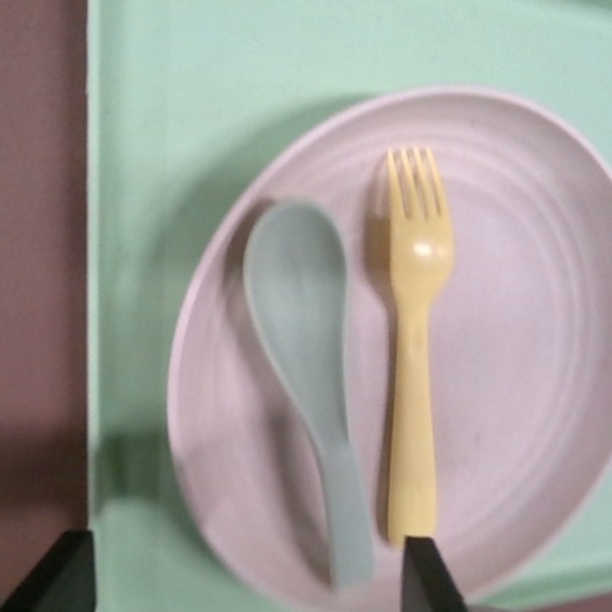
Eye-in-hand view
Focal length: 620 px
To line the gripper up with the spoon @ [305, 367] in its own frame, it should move 1.6 cm to the right and 5.1 cm up.
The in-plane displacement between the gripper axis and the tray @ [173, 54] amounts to 2.5 cm to the left and 14.9 cm up.
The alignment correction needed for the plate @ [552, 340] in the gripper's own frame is 12.2 cm to the right and 5.6 cm up.
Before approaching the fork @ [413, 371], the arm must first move 5.6 cm to the right and 4.7 cm up.
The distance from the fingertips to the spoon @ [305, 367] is 7.1 cm.
